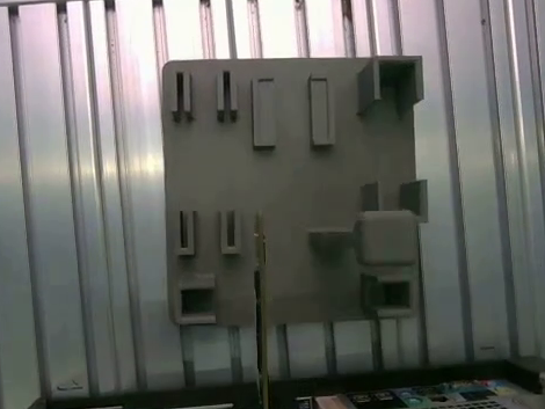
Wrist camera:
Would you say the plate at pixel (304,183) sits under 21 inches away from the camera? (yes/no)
Yes
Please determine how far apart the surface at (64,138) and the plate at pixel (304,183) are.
7.9 inches
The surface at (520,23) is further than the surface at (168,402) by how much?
2.9 inches
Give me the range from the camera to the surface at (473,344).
15.5 inches
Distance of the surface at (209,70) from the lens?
14.9 inches
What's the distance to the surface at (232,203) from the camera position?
14.7 inches
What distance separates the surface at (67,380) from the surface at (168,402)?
3.4 inches
